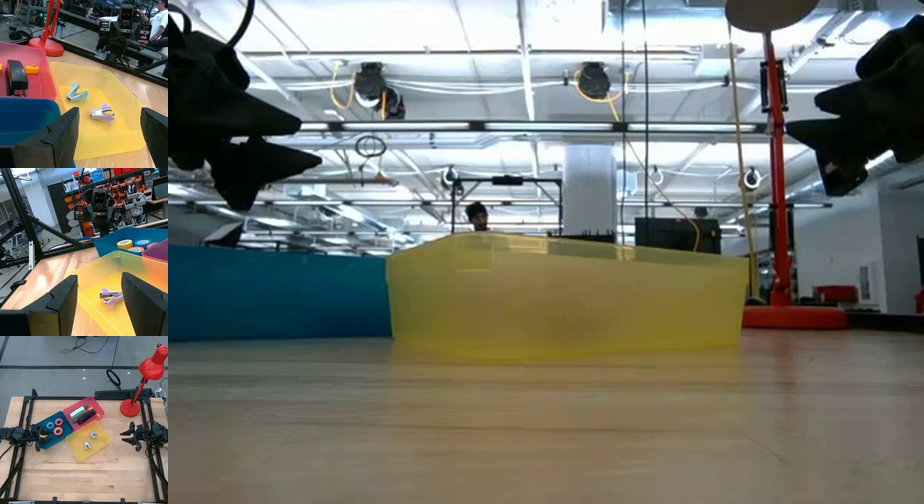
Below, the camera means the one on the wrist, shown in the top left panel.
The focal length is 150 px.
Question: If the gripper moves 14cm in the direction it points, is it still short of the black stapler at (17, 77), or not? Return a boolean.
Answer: True

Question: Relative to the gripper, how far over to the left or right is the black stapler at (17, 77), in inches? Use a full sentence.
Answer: The lateral move that lines the hand up with the black stapler at (17, 77) is 6.5in left.

